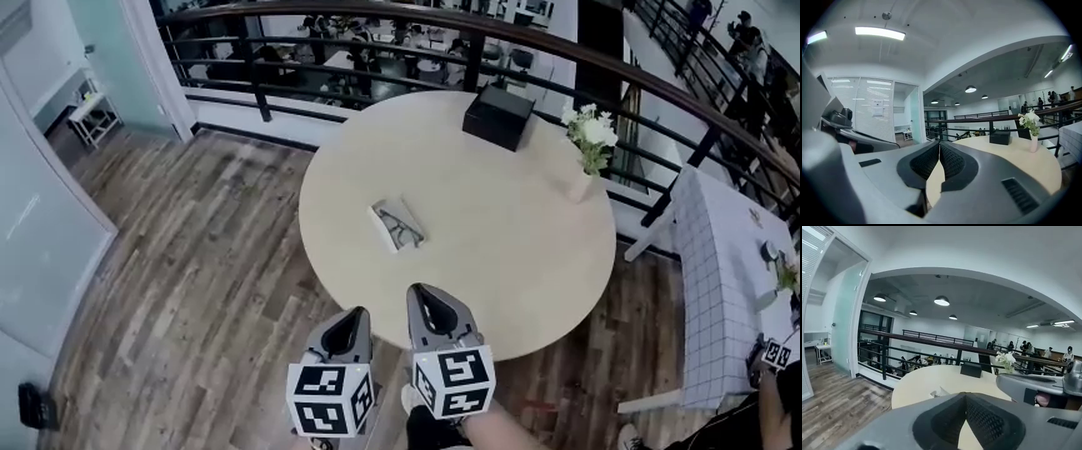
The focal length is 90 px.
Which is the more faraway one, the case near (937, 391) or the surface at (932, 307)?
surface at (932, 307)

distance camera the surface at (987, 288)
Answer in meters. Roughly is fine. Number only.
3.2

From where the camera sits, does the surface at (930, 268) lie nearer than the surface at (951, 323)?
Yes.

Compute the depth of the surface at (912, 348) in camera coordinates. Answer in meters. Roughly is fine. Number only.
6.4

